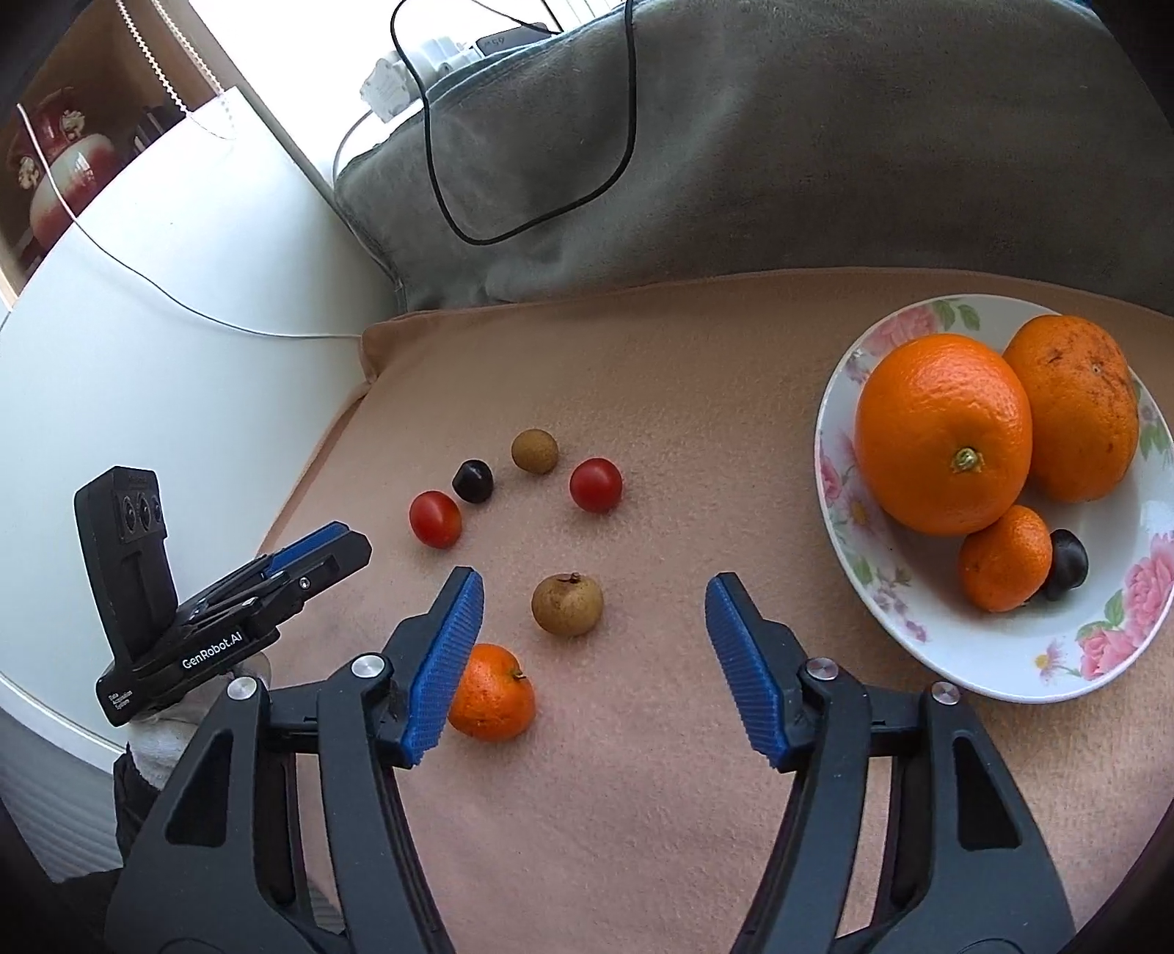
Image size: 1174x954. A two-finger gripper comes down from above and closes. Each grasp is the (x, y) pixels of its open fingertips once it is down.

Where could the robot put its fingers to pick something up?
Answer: [[459, 464], [498, 511]]

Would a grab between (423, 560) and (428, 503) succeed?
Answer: Yes

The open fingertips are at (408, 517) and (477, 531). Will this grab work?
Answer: Yes

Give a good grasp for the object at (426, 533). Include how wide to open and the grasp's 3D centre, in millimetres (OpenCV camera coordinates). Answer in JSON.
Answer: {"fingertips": [[404, 537], [480, 507]], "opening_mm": 61, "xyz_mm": [-89, 35, 257]}

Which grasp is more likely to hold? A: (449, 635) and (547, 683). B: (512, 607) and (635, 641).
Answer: B

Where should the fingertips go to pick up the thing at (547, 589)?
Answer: [[540, 655], [608, 562]]

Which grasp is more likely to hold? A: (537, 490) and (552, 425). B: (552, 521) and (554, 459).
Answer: A

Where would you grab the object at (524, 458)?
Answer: [[497, 470], [588, 442]]

